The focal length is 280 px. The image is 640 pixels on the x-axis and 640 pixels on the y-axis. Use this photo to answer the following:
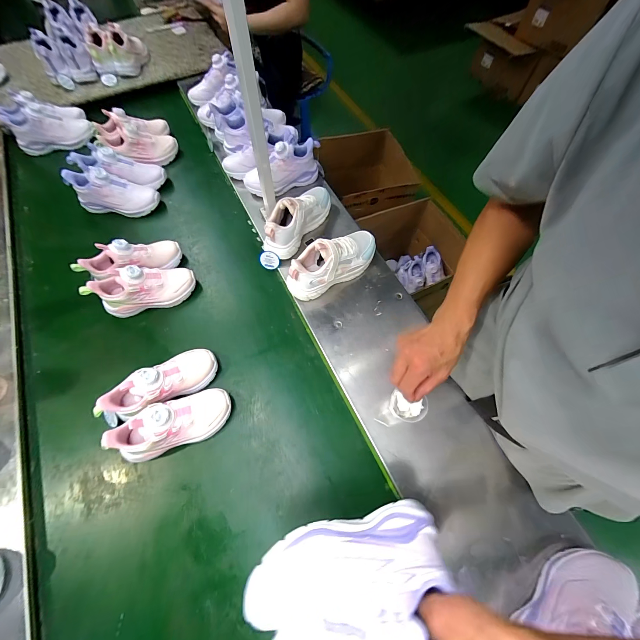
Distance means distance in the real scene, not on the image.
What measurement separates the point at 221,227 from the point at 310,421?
55.8 centimetres

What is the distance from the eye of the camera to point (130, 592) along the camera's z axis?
435 mm

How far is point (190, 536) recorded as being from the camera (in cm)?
46.7

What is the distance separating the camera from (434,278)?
112.6cm

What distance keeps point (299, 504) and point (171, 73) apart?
4.923 feet

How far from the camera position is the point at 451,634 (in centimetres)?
25.1

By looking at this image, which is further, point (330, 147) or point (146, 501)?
point (330, 147)

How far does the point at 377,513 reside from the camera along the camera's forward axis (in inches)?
13.08

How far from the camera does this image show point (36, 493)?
483mm

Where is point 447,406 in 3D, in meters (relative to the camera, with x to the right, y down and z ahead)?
(0.255, 0.172, 0.565)

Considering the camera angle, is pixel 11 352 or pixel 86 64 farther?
pixel 86 64

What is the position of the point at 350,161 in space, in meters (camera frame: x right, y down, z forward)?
(0.157, -0.820, 1.463)

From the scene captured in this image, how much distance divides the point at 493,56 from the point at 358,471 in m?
2.67

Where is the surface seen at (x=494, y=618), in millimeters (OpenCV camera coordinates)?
(153, 263, 249)

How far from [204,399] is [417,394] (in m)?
0.37

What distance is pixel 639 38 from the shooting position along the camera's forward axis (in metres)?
0.17

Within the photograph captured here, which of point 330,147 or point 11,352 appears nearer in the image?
point 11,352

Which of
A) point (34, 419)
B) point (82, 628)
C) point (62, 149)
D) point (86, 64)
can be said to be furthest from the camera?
point (86, 64)

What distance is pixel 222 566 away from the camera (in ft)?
1.48

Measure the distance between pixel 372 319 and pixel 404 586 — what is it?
430 mm

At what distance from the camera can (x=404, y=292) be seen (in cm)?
64.3

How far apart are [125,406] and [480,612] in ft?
1.84

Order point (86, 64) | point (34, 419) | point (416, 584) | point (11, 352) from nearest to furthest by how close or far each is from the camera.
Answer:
1. point (416, 584)
2. point (34, 419)
3. point (11, 352)
4. point (86, 64)
